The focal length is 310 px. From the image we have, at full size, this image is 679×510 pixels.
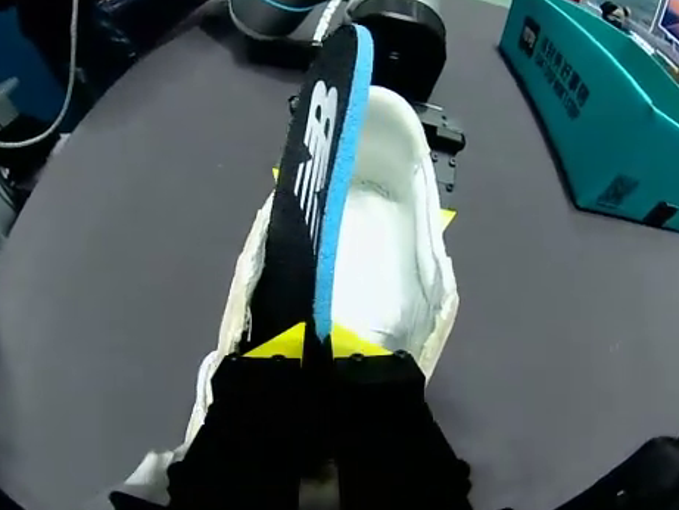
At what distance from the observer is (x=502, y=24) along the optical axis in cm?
49.6

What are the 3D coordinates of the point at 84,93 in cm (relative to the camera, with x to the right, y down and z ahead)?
(-136.6, -81.3, 108.7)

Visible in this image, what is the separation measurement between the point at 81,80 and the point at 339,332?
1.790 meters

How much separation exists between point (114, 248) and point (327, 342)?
0.219m

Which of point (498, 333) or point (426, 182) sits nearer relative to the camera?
point (426, 182)

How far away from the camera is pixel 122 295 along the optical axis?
200mm

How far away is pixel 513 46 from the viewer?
1.196 ft

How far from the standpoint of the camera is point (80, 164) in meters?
0.258

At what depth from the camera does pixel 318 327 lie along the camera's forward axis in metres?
0.106

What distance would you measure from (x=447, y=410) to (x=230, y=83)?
39.8 cm

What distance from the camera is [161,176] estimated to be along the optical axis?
253 mm

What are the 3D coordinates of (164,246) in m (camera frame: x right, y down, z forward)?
(-0.138, -0.003, 0.221)

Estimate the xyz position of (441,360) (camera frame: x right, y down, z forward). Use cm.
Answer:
(6.8, 7.2, 19.5)

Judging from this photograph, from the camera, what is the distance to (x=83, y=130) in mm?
285

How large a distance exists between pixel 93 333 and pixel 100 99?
354mm

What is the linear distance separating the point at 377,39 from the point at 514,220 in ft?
0.624

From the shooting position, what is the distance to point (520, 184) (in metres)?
0.267

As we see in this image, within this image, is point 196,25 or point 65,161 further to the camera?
point 196,25

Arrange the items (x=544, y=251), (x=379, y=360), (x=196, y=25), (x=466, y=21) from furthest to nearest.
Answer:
(x=466, y=21), (x=196, y=25), (x=544, y=251), (x=379, y=360)

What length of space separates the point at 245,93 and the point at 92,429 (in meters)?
0.368

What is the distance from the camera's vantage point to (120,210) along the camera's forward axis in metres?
0.234

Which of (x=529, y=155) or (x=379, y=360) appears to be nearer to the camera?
(x=379, y=360)

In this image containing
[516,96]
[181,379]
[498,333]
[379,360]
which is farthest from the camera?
[516,96]
